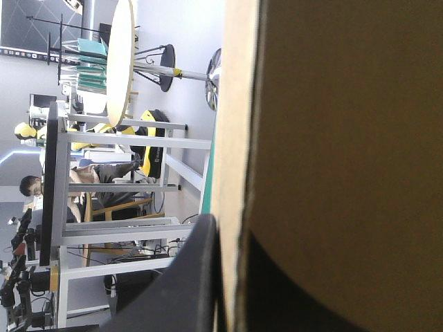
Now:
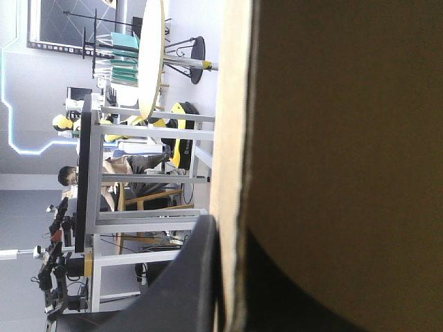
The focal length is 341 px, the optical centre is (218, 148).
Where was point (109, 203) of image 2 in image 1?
[75, 214]
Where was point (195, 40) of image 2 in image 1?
[165, 48]
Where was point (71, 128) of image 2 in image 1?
[35, 137]
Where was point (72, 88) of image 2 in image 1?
[35, 95]
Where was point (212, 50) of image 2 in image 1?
[182, 58]
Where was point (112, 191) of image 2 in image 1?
[78, 201]
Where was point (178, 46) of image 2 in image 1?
[148, 54]
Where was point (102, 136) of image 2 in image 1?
[69, 144]
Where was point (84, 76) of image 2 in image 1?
[48, 83]
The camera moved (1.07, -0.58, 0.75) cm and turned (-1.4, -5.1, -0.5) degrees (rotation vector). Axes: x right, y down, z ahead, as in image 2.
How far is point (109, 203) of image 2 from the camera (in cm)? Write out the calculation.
In image 1: (75, 214)
Lens distortion: small
With the camera's turn undone = (75, 214) rotated by (1.4, 5.1, 0.5) degrees = (110, 202)
Disparity in x = 110 - 109 = 1 px, too small to triangulate
Estimated depth: about 295.5 cm
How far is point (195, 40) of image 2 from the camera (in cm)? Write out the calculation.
In image 1: (165, 48)
Lens distortion: small
With the camera's turn undone = (165, 48) rotated by (1.4, 5.1, 0.5) degrees = (196, 40)
Disparity in x = 196 - 195 = 1 px, too small to triangulate
Estimated depth: about 278.3 cm
